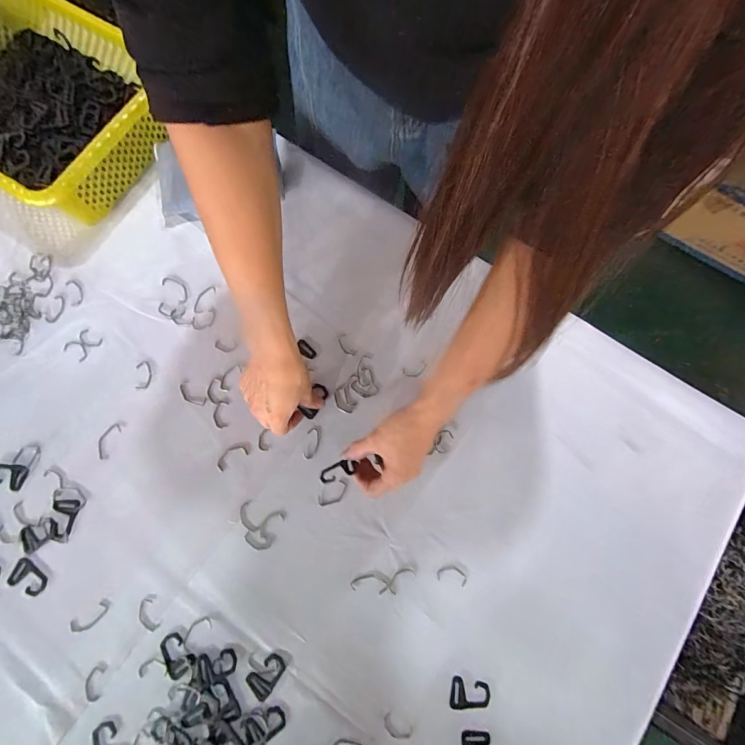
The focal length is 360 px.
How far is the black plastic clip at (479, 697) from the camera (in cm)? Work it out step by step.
Edges: (449, 693), (490, 693)
Actual size ~ 4.4 cm
Size in pixels = 490 - 449 = 41 px
Distance from the camera = focal length * actual size / size in pixels = 360 * 4.4 / 41 = 38.6 cm
